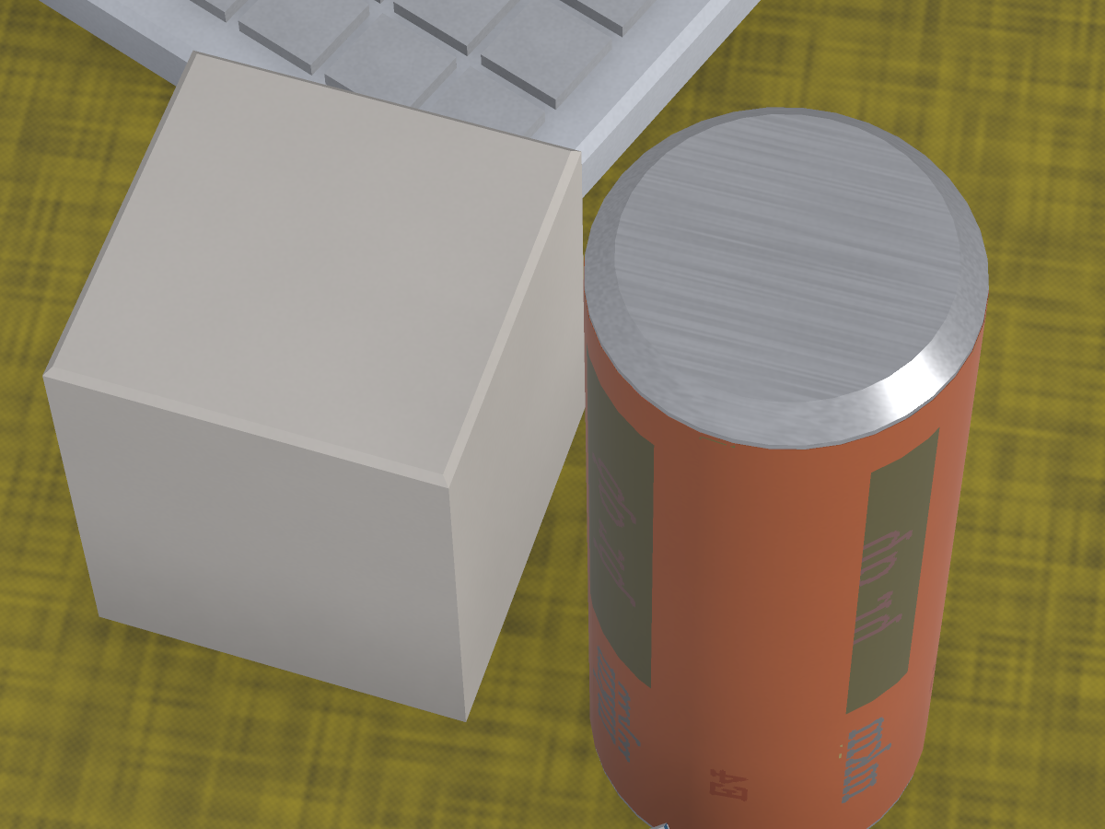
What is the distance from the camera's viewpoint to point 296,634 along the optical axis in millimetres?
626

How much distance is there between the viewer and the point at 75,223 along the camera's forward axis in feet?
2.250

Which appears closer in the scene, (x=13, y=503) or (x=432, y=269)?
(x=432, y=269)

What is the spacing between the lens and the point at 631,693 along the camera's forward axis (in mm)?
588

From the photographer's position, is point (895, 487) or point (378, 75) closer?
point (895, 487)

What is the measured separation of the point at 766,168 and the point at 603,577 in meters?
0.074

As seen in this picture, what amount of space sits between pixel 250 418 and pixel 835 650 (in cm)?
9.1

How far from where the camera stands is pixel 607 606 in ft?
1.891

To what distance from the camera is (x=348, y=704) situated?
0.637 m

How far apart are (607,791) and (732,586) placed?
0.094m

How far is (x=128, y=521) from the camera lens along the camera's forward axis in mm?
612

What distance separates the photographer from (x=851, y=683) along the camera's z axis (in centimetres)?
57.0

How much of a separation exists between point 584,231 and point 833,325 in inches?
6.83

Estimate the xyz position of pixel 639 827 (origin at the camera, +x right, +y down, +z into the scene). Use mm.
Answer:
(14, 65, 625)

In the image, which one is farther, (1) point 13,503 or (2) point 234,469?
(1) point 13,503

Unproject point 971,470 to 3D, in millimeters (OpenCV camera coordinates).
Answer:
(69, 9, 658)

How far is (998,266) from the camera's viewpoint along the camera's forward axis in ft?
2.226
